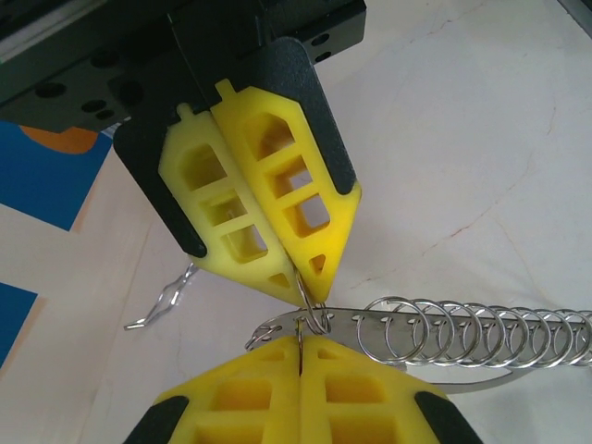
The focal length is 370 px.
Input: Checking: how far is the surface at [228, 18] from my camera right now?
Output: 0.078 m.
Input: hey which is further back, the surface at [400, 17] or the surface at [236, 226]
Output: The surface at [400, 17].
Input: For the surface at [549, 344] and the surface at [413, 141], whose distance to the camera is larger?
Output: The surface at [413, 141].
